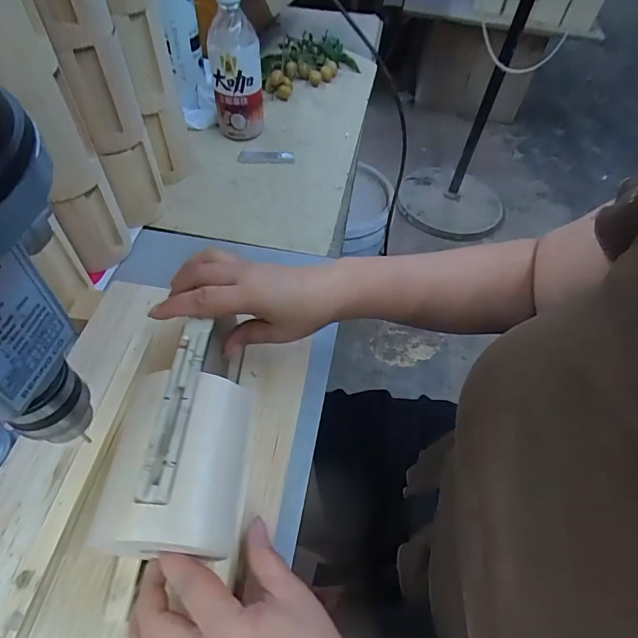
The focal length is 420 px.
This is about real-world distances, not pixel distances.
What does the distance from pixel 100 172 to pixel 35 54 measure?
115mm

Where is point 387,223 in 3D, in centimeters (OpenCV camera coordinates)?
(16.6, -23.3, 102.2)

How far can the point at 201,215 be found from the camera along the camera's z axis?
0.54 meters

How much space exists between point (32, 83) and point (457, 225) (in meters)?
1.43

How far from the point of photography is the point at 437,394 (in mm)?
1230

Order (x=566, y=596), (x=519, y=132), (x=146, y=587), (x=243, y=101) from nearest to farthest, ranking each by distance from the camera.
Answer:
(x=566, y=596), (x=146, y=587), (x=243, y=101), (x=519, y=132)

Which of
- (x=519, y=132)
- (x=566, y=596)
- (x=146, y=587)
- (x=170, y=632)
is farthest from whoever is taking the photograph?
(x=519, y=132)

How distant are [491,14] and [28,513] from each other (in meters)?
2.24

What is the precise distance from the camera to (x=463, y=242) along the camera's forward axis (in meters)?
1.56

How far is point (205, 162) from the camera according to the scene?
1.880 feet

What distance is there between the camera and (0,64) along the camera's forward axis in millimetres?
307

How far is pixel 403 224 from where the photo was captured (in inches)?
59.77

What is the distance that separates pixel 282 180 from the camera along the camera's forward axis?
57.4 centimetres

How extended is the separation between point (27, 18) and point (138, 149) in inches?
5.95

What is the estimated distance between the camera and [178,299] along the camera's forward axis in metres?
0.29

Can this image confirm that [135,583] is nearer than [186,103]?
Yes

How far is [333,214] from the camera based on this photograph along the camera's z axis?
21.60 inches

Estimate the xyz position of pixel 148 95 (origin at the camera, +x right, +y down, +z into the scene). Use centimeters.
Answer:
(-19.1, -25.0, 47.1)

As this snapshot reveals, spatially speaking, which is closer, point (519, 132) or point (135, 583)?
point (135, 583)

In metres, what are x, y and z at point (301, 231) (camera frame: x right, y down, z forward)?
(-0.022, -0.112, 0.535)

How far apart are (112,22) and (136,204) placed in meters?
0.17

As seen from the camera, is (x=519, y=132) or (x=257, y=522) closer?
(x=257, y=522)
